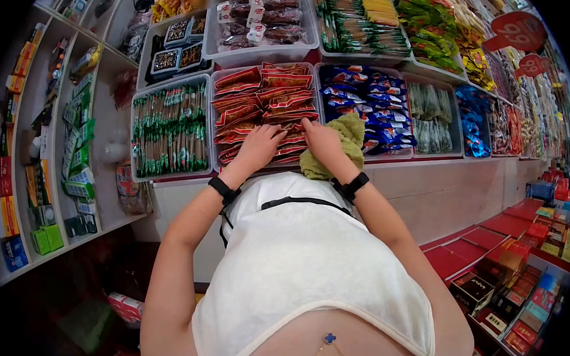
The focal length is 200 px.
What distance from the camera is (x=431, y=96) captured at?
0.556 meters

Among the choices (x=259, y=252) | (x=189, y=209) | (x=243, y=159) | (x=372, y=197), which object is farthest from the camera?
(x=243, y=159)

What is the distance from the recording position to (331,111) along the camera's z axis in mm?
518

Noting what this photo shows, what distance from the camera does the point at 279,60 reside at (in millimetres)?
505

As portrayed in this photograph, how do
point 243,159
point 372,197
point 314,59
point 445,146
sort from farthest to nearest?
point 445,146, point 314,59, point 243,159, point 372,197

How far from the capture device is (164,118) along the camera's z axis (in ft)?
1.641

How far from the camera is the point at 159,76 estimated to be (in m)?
0.503

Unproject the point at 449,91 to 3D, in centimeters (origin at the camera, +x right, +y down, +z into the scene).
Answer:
(65.9, -35.0, 54.1)

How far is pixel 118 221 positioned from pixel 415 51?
1.722 m

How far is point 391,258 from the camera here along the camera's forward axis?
0.199m

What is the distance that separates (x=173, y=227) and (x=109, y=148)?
3.601 feet

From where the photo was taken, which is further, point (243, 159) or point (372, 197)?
point (243, 159)

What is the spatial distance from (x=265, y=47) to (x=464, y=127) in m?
0.783

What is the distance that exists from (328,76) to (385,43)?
0.202 metres

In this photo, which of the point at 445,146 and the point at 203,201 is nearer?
the point at 203,201

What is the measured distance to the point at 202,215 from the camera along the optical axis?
0.342m

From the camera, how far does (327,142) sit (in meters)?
0.415

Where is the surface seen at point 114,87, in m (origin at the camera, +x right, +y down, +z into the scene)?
(-1.154, -0.620, 0.880)

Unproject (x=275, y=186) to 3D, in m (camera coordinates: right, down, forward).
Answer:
(-0.020, 0.017, 0.402)

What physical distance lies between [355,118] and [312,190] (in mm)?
216

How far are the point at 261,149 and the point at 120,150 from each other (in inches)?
48.50

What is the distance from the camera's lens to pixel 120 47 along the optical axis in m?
0.785

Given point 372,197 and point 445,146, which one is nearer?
point 372,197
